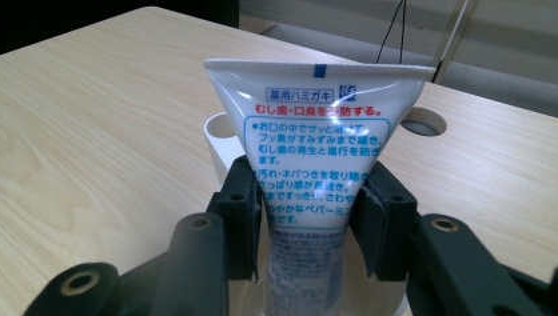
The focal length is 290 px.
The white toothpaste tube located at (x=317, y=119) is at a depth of 7.9 centimetres.
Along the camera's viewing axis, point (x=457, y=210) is 22.4 centimetres out.
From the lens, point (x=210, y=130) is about 14.2 centimetres away.
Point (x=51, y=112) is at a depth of 32.1 centimetres.
